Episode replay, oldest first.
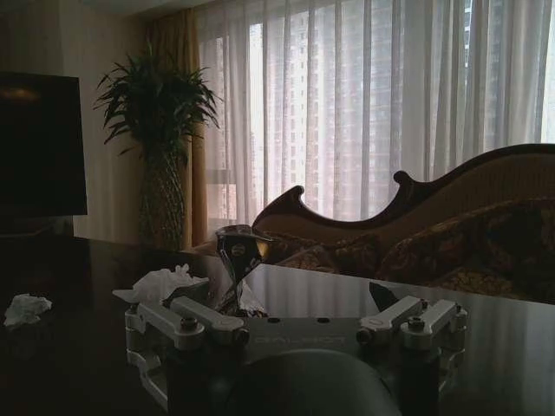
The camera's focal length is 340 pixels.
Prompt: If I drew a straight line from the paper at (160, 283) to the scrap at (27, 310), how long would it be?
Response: That's roughly 0.4 ft.

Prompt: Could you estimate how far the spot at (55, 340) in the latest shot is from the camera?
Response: About 1.0 ft from the camera.

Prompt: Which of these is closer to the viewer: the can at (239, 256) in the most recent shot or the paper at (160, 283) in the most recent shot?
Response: Going with the can.

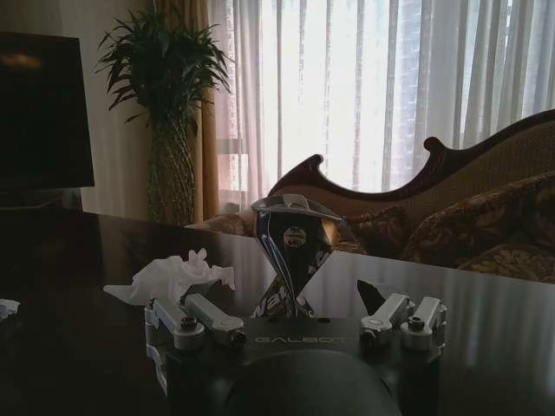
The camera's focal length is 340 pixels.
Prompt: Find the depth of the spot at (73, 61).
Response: Roughly 6.9 ft from the viewpoint.

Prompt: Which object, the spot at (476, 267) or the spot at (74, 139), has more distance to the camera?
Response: It would be the spot at (74, 139).

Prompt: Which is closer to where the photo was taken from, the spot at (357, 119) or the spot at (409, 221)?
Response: The spot at (409, 221) is closest.

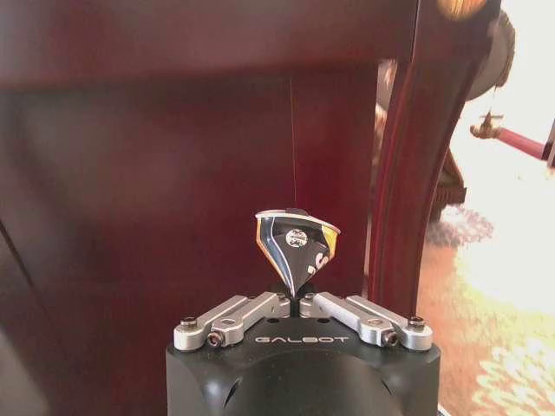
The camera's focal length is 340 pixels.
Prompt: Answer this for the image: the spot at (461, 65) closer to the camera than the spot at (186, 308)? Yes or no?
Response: Yes.

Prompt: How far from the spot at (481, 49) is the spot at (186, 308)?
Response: Looks like 1.9 ft.

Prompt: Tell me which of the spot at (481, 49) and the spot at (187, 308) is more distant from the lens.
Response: The more distant is the spot at (187, 308).

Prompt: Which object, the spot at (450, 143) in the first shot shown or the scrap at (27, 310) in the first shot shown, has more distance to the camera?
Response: The spot at (450, 143) in the first shot shown, I'd say.

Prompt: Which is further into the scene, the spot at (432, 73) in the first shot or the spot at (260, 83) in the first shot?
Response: I think the spot at (260, 83) in the first shot.

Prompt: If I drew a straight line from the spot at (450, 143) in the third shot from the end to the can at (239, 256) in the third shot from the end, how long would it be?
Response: Somewhere around 6.9 ft.

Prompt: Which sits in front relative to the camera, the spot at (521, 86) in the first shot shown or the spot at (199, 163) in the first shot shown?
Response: The spot at (521, 86) in the first shot shown is in front.

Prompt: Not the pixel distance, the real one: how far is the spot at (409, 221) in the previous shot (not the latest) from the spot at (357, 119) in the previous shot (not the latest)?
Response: Just about 3.4 ft.

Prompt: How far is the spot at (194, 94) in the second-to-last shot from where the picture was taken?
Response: It's about 6.7 ft away.

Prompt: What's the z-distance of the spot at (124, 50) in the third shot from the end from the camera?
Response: 9.2 ft.

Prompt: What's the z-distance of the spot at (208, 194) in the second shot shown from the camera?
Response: Estimated at 9.2 ft.

